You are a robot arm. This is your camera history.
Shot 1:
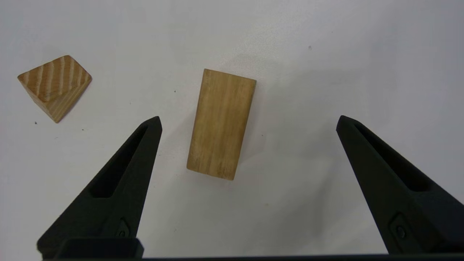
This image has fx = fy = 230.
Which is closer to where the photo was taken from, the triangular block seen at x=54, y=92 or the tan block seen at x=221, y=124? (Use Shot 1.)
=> the tan block
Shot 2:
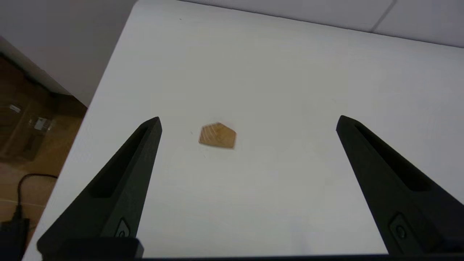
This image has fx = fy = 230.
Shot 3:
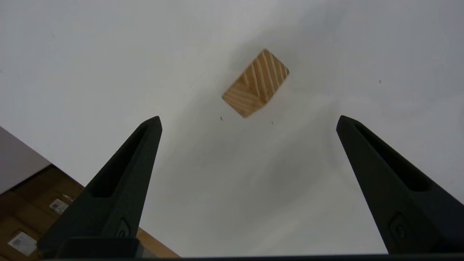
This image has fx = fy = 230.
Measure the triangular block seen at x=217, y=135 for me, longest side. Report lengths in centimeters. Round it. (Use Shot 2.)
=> roughly 5 cm
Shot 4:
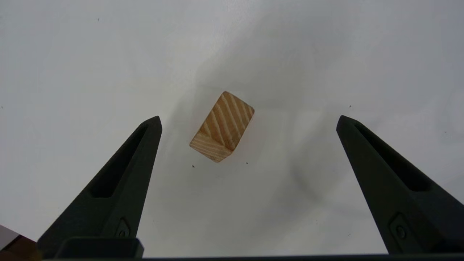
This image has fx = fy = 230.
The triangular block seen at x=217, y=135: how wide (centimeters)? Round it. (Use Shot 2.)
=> roughly 3 cm
